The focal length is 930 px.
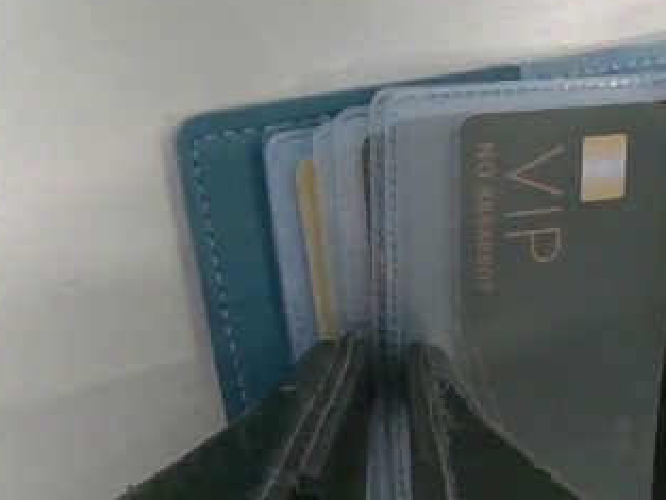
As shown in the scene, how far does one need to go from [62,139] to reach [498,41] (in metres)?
0.072

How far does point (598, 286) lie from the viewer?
15.7 centimetres

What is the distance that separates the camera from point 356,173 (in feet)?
0.486

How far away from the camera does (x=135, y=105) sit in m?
0.141

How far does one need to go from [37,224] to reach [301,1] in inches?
2.05

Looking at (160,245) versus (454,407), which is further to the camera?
(160,245)

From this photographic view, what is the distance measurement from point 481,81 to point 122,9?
59 mm

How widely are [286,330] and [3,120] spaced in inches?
2.14

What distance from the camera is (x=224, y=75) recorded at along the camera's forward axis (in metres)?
0.143

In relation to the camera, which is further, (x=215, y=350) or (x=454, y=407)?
(x=215, y=350)

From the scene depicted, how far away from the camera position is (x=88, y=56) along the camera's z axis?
0.137 m

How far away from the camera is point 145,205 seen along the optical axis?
0.476 feet

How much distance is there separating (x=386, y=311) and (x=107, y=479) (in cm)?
5.4

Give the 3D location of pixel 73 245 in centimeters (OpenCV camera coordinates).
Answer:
(-3.9, -0.1, 14.4)

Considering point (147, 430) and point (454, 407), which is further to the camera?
point (147, 430)

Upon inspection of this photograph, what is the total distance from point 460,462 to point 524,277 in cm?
6.8

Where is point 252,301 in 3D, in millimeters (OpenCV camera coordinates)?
(-13, 8, 153)

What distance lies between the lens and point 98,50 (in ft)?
0.451

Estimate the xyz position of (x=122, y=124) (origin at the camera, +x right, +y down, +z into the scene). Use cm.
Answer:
(-3.1, -1.9, 14.1)

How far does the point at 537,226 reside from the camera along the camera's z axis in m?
0.152

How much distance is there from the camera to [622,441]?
167 millimetres
